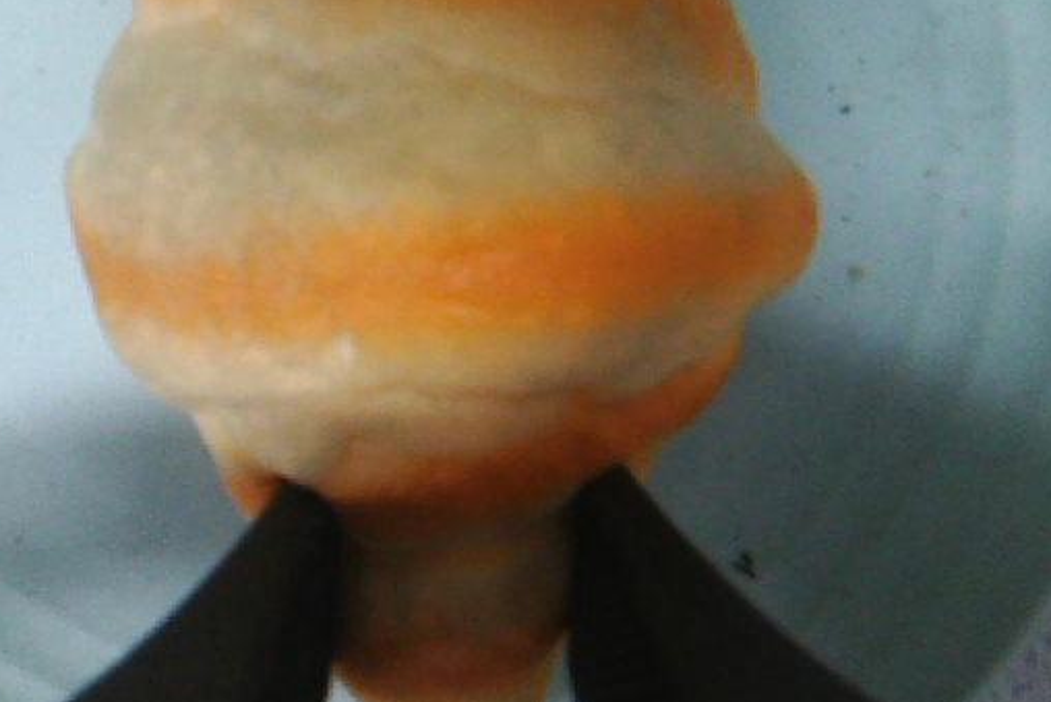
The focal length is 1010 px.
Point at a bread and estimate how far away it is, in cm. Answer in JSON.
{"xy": [437, 203], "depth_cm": 8.7}
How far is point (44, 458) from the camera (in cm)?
14.1
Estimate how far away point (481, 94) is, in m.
0.091
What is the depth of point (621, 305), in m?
0.090
